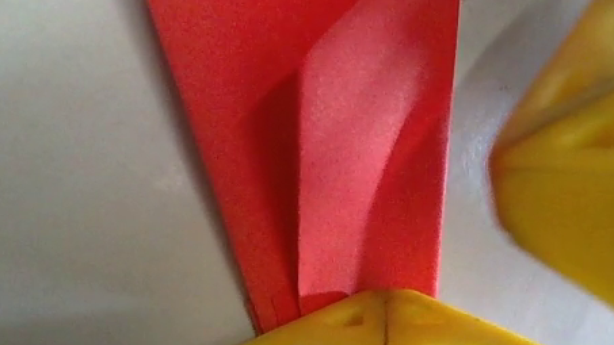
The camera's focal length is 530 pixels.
the creased paper @ (324, 0) forward distance from tips along the approach axis:
0.2 inches
finger alignment to the creased paper @ (324, 0):
left: 0.4 inches, up: 2.2 inches
